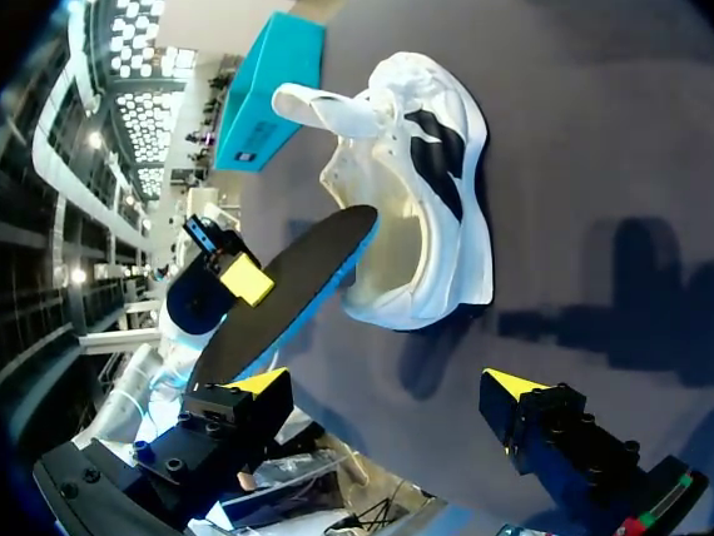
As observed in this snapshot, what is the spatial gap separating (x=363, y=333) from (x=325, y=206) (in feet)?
0.694

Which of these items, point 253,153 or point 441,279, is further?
point 253,153

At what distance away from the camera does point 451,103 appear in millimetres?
187

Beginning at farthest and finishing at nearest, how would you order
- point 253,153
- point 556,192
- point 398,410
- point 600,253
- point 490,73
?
point 253,153 > point 398,410 > point 490,73 > point 556,192 > point 600,253

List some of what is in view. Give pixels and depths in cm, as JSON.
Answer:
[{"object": "shoe", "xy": [420, 195], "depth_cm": 16.2}, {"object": "insole", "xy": [283, 296], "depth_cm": 15.2}]

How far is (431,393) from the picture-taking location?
267 mm

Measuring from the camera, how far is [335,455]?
2.030m

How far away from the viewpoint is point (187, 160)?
6.360 meters

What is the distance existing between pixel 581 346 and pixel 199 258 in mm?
348

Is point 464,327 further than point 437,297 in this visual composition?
Yes

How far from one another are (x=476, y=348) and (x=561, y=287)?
0.101 meters

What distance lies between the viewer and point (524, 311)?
187 millimetres

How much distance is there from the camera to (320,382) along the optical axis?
0.471 meters

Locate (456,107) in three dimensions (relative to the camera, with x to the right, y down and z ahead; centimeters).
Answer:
(8.2, -14.2, 18.7)

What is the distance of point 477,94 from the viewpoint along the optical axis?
0.666ft

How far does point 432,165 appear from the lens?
174mm

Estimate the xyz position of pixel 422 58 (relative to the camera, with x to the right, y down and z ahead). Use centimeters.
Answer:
(5.9, -21.5, 19.9)

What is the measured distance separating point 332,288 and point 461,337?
0.532ft
